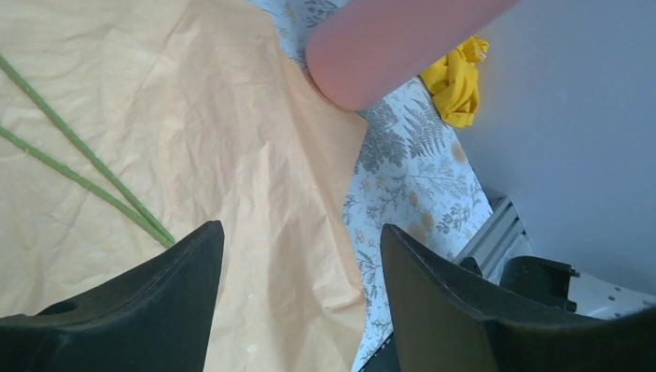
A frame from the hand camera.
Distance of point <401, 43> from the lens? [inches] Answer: About 16.7 inches.
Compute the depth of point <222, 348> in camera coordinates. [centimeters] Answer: About 32.8 centimeters.
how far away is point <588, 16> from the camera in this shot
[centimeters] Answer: About 60.0 centimeters.
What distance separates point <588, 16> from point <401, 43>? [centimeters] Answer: About 36.7 centimeters.
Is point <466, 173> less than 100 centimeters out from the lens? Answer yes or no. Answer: Yes.
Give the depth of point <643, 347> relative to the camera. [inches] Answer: About 1.6 inches.
